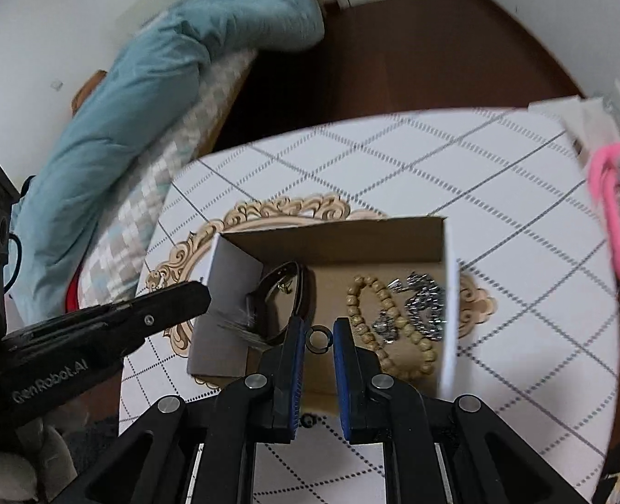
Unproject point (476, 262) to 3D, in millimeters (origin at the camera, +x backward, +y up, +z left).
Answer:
(-199, -9, -133)

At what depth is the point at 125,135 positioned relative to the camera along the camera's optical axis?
1.297ft

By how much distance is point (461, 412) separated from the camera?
62mm

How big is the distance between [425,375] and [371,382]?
0.133 m

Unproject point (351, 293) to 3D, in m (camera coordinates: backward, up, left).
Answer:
(-0.229, -0.034, -0.034)

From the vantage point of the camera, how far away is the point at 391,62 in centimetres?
98.9

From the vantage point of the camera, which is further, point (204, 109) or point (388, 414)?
point (204, 109)

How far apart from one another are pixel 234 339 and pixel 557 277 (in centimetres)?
27.8

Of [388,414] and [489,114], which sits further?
[489,114]

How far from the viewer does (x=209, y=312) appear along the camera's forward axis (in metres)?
0.210

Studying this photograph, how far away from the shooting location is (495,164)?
0.220 metres

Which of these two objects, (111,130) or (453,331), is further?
(111,130)

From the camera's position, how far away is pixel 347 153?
29.6 centimetres

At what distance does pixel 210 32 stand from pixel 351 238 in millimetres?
646

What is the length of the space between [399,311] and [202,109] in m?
0.563

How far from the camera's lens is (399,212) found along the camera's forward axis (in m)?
0.244

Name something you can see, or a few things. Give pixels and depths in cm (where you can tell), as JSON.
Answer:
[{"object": "white table", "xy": [527, 263], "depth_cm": 17.9}, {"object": "open cardboard box", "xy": [452, 299], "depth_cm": 13.5}, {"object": "wooden bead bracelet", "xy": [361, 309]}, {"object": "small dark ring", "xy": [306, 421]}, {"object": "small metal ring", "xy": [320, 339]}, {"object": "silver chain", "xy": [424, 301]}]

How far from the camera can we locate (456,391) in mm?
170
